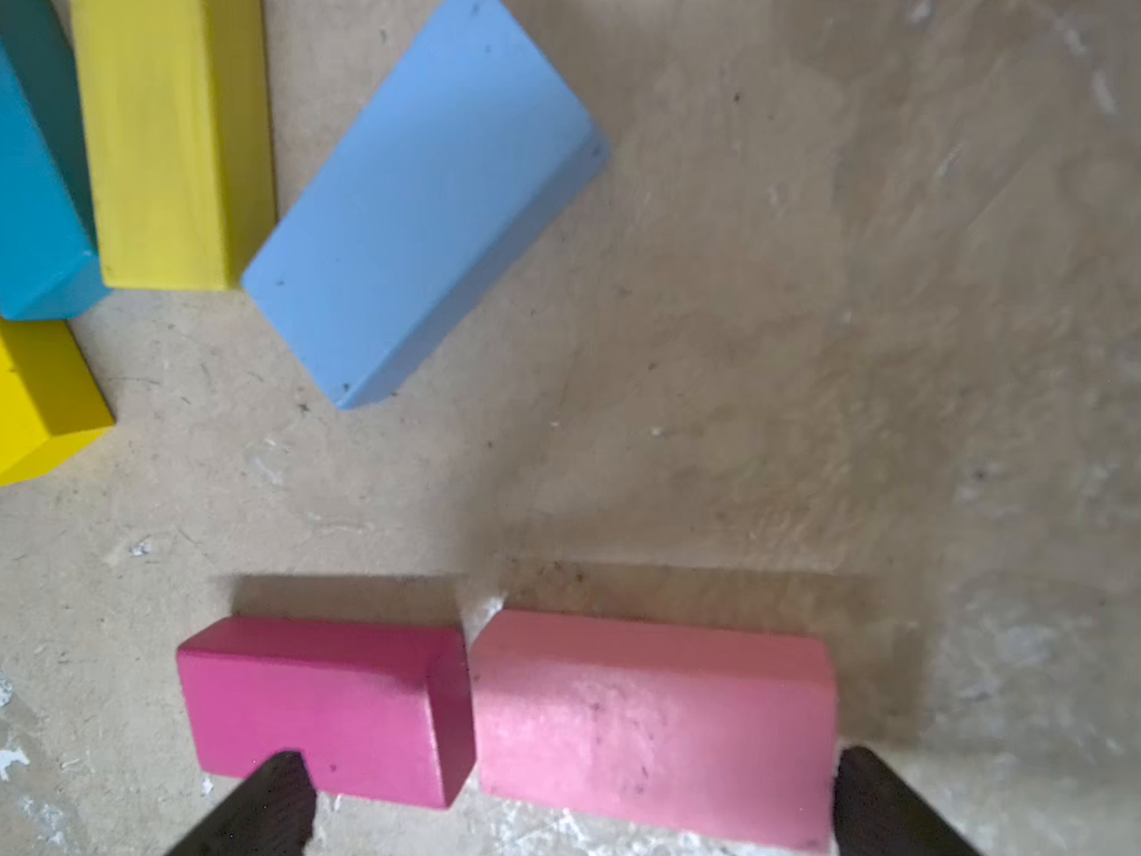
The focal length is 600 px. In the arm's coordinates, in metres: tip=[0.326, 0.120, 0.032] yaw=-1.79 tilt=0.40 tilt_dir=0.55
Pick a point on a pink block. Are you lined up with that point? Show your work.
Pink block: at (648, 723)
Going straight down, the gripper lands at: (576, 763)
Error right in the picture ≈ 0.012 m
Error up in the picture ≈ 0.009 m
Picture right, in the arm's axes = (cos(yaw), sin(yaw)) = (cos(-1.79), sin(-1.79)) = (-0.217, -0.976)
Picture up, in the arm's axes = (-sin(yaw), cos(yaw)) = (0.976, -0.217)
Move = error right * picture right + error up * picture up = 0.012 * (-0.217, -0.976) + 0.009 * (0.976, -0.217) = (0.006, -0.014) m
New position = tip + move = (0.326, 0.120) + (0.006, -0.014) = (0.332, 0.106) m
Distance to move = sqrt(0.006^2 + (-0.014)^2) = 0.015 m
Lined up (within 0.02 m)? 0.015 < 0.02, so yes
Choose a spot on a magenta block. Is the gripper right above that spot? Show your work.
Magenta block: at (326, 705)
Going straight down, the gripper lands at: (576, 763)
Error right in the picture ≈ -0.050 m
Error up in the picture ≈ -0.001 m
Picture right, in the arm's axes = (cos(yaw), sin(yaw)) = (cos(-1.79), sin(-1.79)) = (-0.217, -0.976)
Picture up, in the arm's axes = (-sin(yaw), cos(yaw)) = (0.976, -0.217)
Move = error right * picture right + error up * picture up = -0.050 * (-0.217, -0.976) + (-0.001) * (0.976, -0.217) = (0.010, 0.049) m
New position = tip + move = (0.326, 0.120) + (0.010, 0.049) = (0.336, 0.169) m
Distance to move = sqrt(0.010^2 + 0.049^2) = 0.050 m
Lined up (within 0.02 m)? 0.050 >= 0.02, so no
